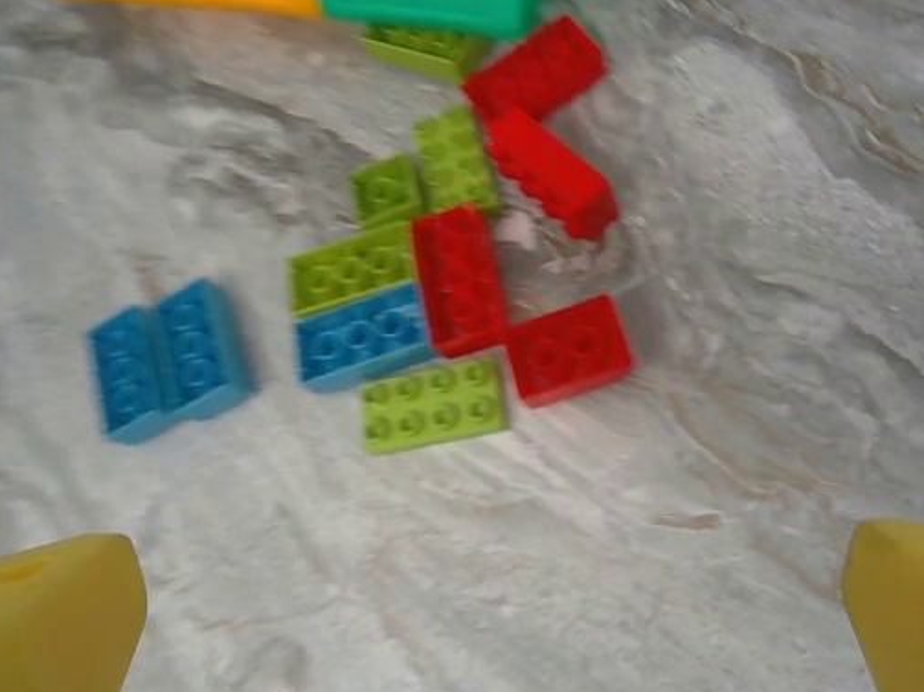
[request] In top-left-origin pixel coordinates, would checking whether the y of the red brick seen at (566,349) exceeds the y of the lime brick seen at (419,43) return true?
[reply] yes
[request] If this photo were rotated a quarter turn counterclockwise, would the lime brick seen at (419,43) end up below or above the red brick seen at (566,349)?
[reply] below
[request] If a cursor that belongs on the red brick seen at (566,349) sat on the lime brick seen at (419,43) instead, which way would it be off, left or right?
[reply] left
